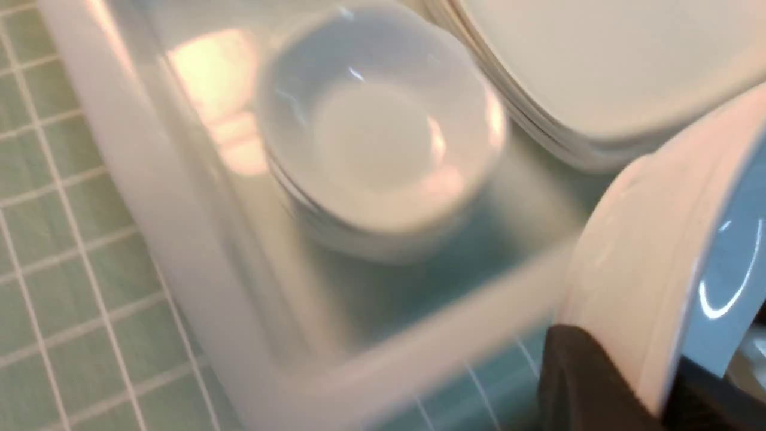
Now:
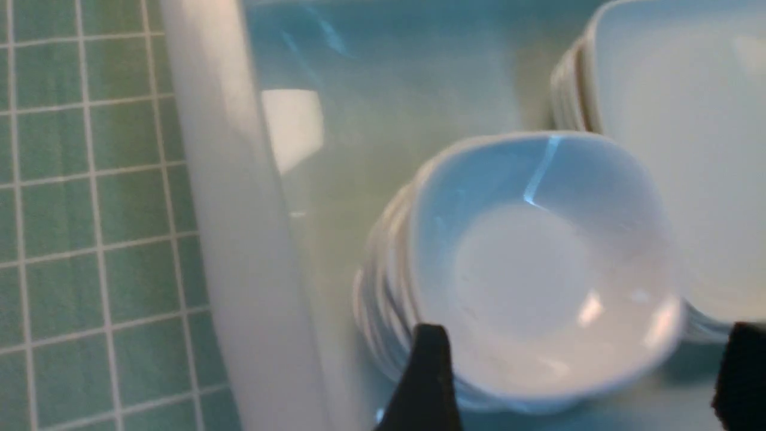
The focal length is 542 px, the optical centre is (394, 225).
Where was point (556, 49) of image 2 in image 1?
out of view
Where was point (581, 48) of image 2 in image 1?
out of view
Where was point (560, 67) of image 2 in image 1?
out of view
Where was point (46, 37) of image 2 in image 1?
out of view
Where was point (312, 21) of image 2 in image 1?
out of view
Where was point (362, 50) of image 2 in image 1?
out of view
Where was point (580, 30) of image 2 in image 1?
out of view
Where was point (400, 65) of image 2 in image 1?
out of view
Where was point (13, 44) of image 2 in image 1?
out of view
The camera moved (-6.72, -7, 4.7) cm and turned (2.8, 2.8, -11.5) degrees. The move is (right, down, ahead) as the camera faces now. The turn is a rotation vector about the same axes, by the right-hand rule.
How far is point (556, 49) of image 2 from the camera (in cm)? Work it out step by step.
In image 1: out of view, so can't triangulate
Depth: about 42.9 cm
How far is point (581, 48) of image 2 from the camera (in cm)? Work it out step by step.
In image 1: out of view, so can't triangulate
Depth: about 35.6 cm
